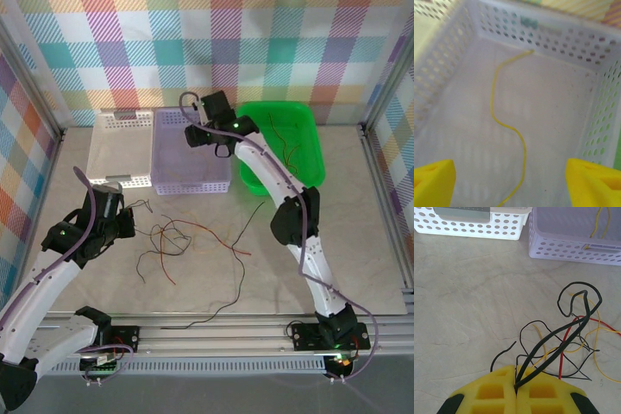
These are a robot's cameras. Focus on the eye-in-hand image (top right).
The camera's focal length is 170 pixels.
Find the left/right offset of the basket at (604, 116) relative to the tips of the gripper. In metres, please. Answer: right 0.120
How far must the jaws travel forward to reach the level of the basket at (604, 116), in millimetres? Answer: 116
